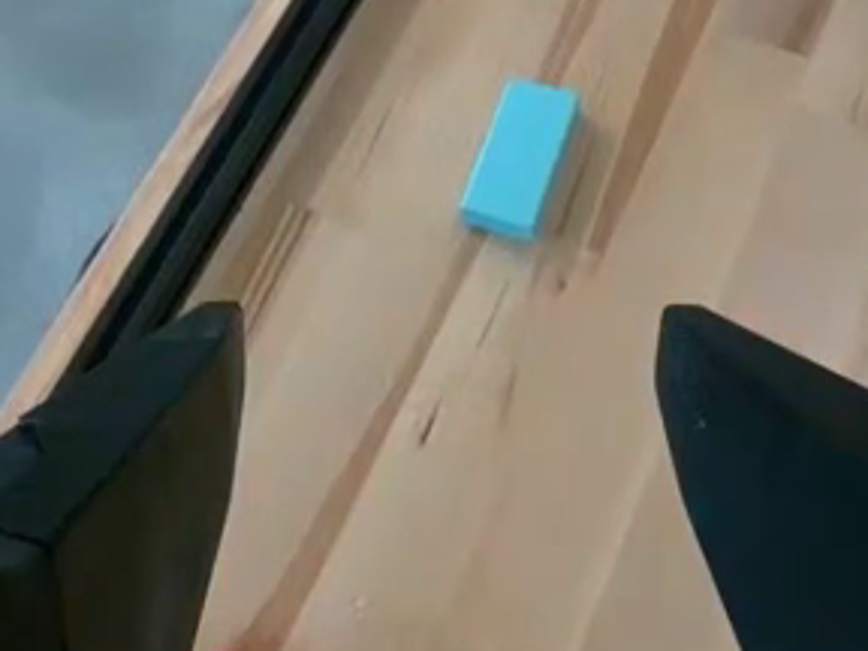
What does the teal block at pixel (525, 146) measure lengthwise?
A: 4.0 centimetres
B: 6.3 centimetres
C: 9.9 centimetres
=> B
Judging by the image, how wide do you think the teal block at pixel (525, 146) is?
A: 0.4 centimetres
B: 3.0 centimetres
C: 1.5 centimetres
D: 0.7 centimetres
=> B
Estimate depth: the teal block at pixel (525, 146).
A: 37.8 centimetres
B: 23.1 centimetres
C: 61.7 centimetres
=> A
